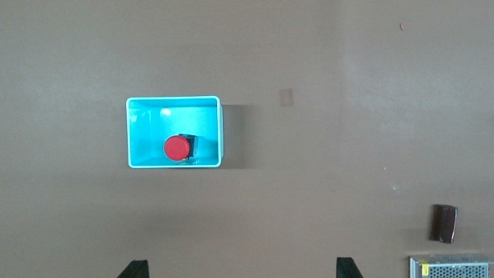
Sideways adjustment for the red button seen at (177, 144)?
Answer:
Maybe 12.0 centimeters left.
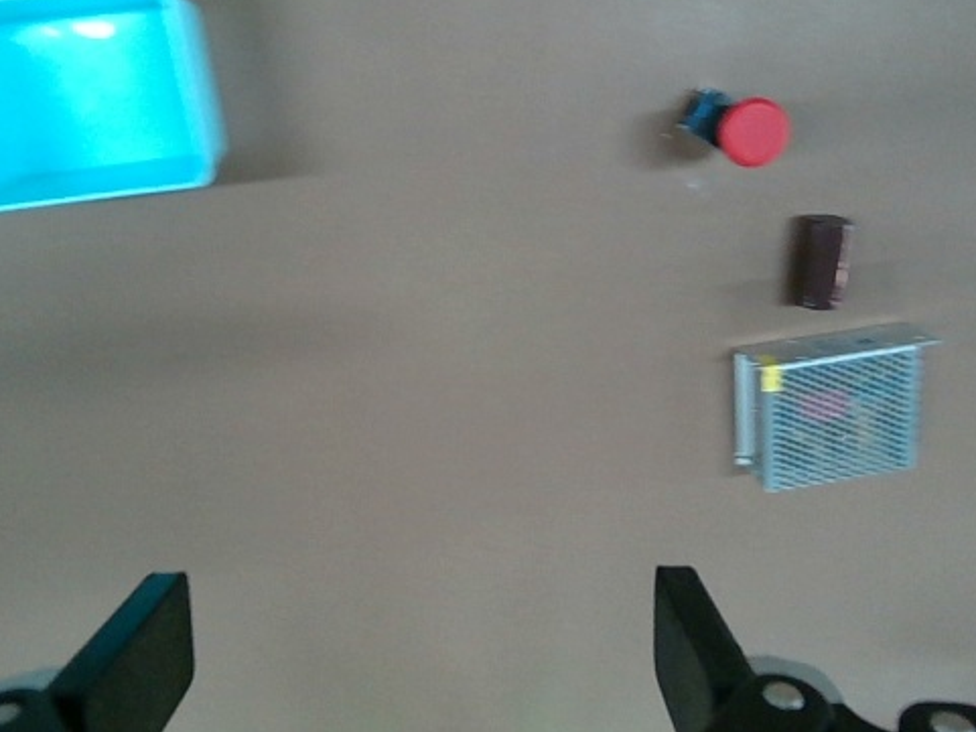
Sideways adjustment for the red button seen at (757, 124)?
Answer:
Maybe 16.4 centimeters right.
